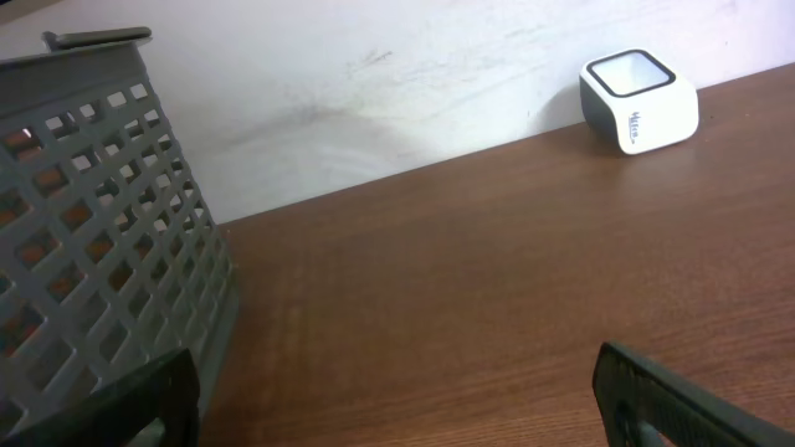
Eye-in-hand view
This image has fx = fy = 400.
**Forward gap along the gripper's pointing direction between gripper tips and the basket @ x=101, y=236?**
Estimated 16.8 cm.

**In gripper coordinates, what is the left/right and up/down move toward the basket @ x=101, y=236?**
It's 20.1 cm left and 5.4 cm down.

